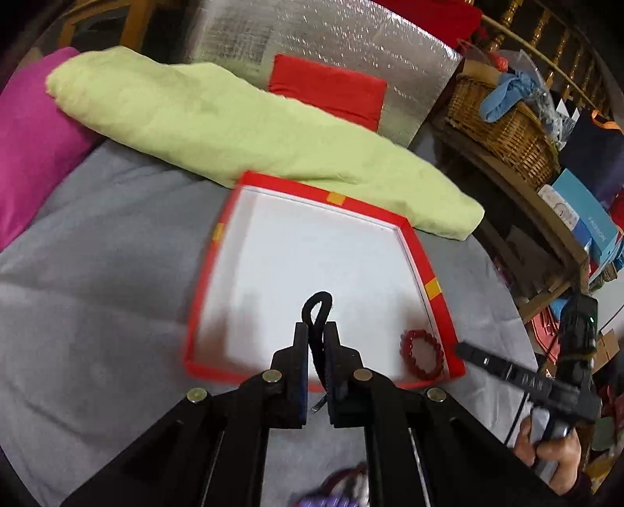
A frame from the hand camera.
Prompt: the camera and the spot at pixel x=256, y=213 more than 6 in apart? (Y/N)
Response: Y

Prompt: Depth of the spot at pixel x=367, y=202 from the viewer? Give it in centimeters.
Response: roughly 35.3 cm

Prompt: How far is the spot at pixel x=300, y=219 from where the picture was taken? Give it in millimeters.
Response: roughly 308 mm

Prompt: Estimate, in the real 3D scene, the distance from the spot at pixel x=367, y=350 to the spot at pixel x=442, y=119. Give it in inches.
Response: roughly 37.9 in

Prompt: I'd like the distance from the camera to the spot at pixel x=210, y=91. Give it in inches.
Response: roughly 12.0 in

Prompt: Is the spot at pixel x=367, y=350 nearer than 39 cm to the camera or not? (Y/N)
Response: Y

